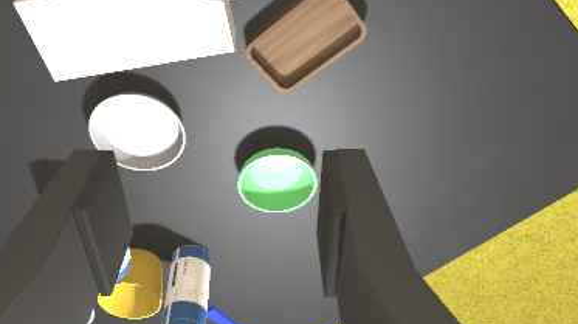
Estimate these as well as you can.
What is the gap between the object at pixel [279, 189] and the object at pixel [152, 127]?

about 6.7 cm

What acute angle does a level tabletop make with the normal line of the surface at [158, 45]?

about 90 deg

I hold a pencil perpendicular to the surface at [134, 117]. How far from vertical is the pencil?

about 0 deg

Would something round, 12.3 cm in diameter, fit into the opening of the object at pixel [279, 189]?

no

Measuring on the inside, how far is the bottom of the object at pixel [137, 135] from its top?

about 1.4 cm

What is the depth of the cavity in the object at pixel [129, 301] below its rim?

about 5.3 cm

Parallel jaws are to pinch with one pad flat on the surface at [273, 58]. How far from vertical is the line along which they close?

about 1 deg

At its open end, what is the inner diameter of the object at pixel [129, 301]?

about 7.9 cm

